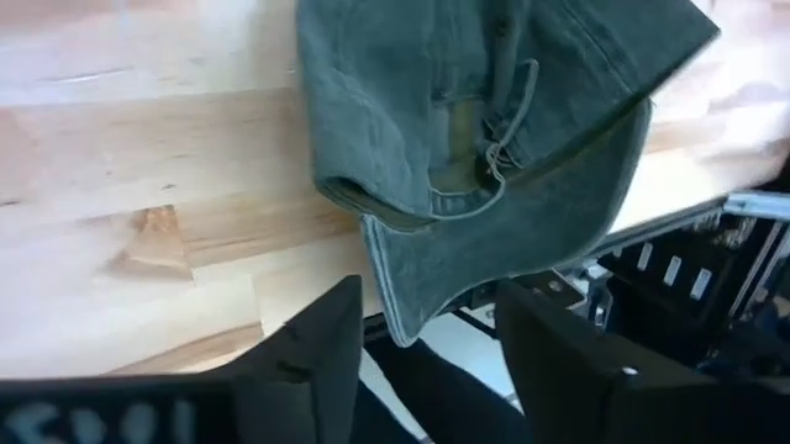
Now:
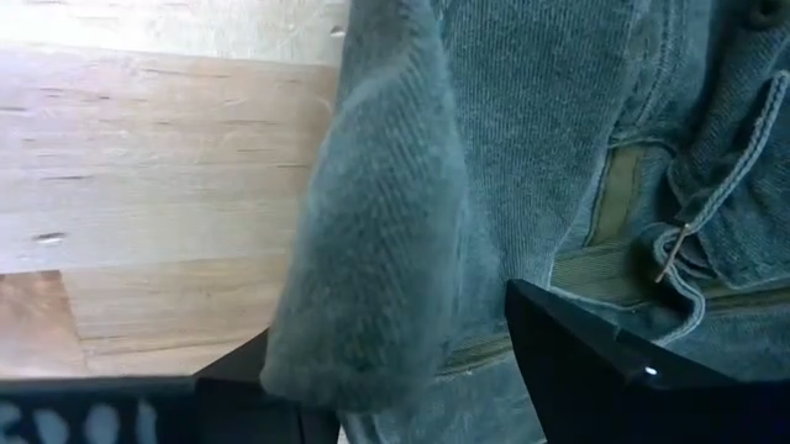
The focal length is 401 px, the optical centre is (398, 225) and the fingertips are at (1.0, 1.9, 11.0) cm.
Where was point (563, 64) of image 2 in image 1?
[397, 62]
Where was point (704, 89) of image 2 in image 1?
[488, 65]
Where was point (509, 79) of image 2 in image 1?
[371, 75]
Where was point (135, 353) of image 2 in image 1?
[209, 248]
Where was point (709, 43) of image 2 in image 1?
[483, 40]
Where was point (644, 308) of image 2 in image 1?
[476, 191]
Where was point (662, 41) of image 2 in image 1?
[451, 43]
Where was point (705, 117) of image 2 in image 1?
[493, 83]
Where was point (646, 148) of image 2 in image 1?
[470, 102]
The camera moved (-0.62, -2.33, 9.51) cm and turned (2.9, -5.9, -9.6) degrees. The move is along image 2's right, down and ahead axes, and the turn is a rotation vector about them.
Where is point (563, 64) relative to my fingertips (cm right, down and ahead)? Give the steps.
In image 1: (397, 62)
Lens distortion: small
Corrected for the turn = (397, 62) rotated by (-2.9, 5.9, 9.6) degrees = (463, 89)
Disparity in x = 463 - 563 = -100 px
Pixels from centre = 463 - 398 = 65 px
Depth = (focal length × move right - pixels from centre × move ahead) / disparity = (401 × (-0.62) - 65 × 9.51) / (-100) = (-248.62 - 618.15) / (-100) = -866.77 / (-100) = 8.7 cm
Right of the camera = (x - centre x) × depth / focal length = (563 - 398) × 8.7 / 401 = 3.6 cm
Down from the camera = (y - centre y) × depth / focal length = (64 - 225) × 8.7 / 401 = -3.5 cm
From the fingertips = (right, down, depth) - fingertips = (3.6, -3.5, 8.7) - (1.0, 1.9, 11.0) = (2.6, -5.4, -2.3) cm
If I closed now, would that point be between the fingertips? no
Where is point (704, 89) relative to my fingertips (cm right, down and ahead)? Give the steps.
In image 1: (488, 65)
Lens distortion: small
Corrected for the turn = (488, 65) rotated by (-2.9, 5.9, 9.6) degrees = (555, 104)
Disparity in x = 555 - 704 = -149 px
Pixels from centre = 555 - 398 = 157 px
Depth = (focal length × move right - pixels from centre × move ahead) / disparity = (401 × (-0.62) - 157 × 9.51) / (-149) = (-248.62 - 1493.07) / (-149) = -1741.69 / (-149) = 11.7 cm
Right of the camera = (x - centre x) × depth / focal length = (704 - 398) × 11.7 / 401 = 8.9 cm
Down from the camera = (y - centre y) × depth / focal length = (89 - 225) × 11.7 / 401 = -4.0 cm
From the fingertips = (right, down, depth) - fingertips = (8.9, -4.0, 11.7) - (1.0, 1.9, 11.0) = (7.9, -5.9, 0.7) cm
If I closed now, would that point be between the fingertips? no
